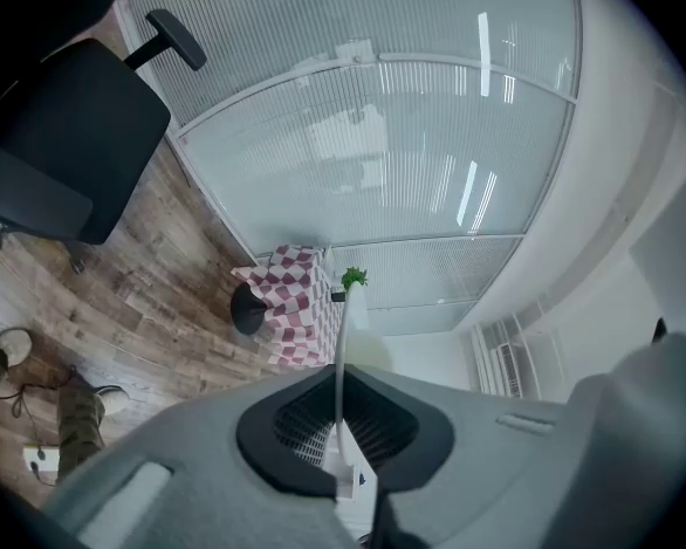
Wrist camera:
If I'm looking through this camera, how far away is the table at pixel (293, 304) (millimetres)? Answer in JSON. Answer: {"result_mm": 883}
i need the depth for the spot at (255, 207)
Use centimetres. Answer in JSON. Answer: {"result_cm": 110.4}
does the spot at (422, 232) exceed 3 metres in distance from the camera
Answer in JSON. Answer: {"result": false}
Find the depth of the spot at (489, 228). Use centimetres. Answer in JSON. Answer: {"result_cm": 113.8}
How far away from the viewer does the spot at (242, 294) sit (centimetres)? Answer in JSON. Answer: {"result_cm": 127.2}
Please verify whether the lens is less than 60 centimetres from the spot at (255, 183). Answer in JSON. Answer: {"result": false}
